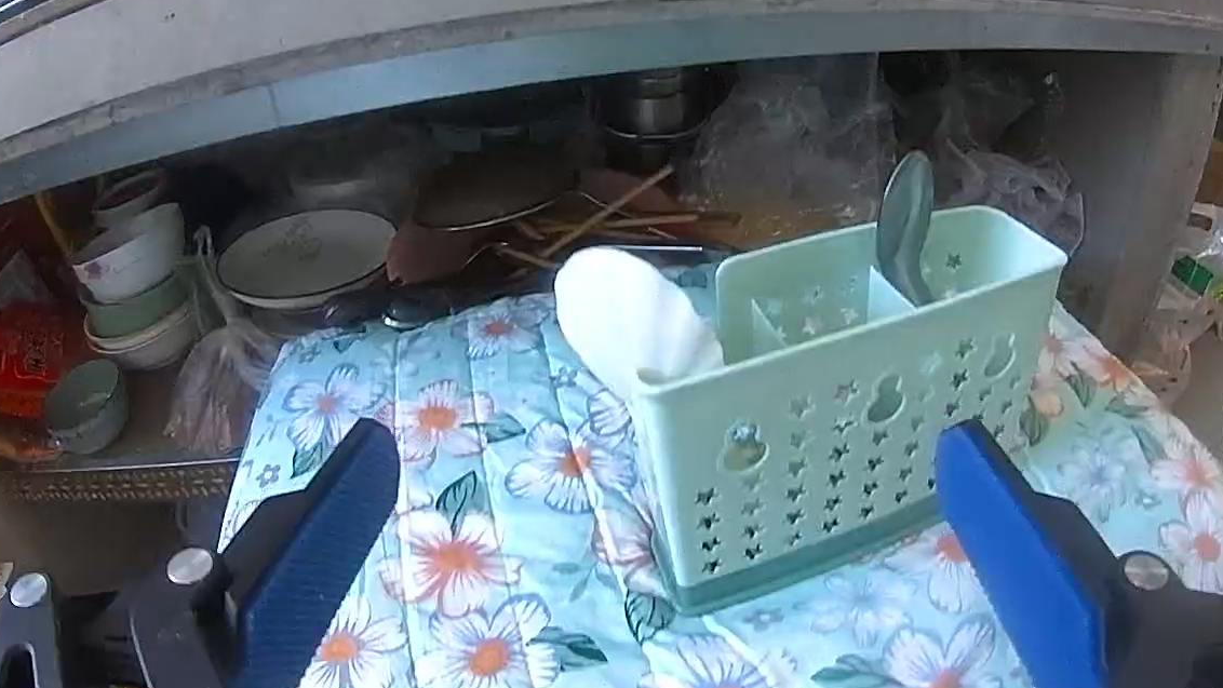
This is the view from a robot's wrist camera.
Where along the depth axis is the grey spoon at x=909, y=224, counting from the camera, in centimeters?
Approx. 24.6 cm.
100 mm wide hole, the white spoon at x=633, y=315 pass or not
Yes.
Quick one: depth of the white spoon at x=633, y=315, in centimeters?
Approx. 21.0 cm.
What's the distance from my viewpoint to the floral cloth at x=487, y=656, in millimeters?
Approx. 240 mm.
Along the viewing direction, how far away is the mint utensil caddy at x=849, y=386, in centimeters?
Approx. 22.8 cm.
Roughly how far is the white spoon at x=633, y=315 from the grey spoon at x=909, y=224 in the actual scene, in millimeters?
Approx. 116 mm.
